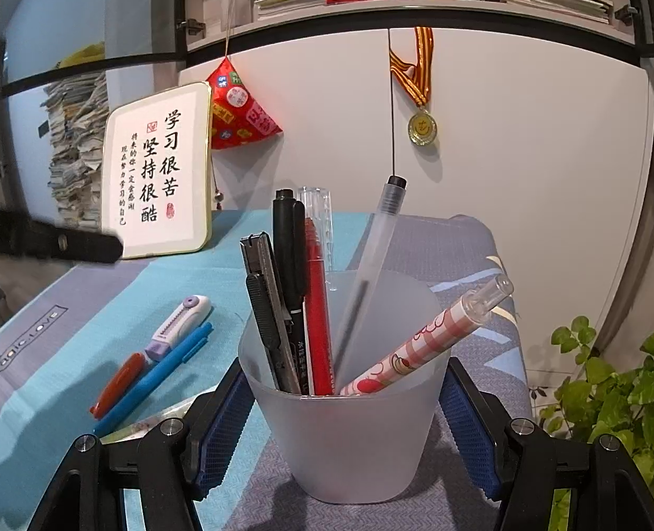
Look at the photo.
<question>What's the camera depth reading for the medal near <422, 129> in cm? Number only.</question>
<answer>52.3</answer>
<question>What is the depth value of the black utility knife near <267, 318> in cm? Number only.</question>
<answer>11.5</answer>
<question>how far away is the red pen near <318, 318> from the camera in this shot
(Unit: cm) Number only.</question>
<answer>12.6</answer>
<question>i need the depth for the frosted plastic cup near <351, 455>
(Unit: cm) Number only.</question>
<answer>9.6</answer>
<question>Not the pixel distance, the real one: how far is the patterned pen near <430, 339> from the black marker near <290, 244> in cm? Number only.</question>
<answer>6.2</answer>
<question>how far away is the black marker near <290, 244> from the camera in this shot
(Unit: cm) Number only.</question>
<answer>12.2</answer>
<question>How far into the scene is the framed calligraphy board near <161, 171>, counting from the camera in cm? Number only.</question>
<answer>39.0</answer>
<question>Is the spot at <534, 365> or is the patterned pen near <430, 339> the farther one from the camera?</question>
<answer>spot at <534, 365></answer>
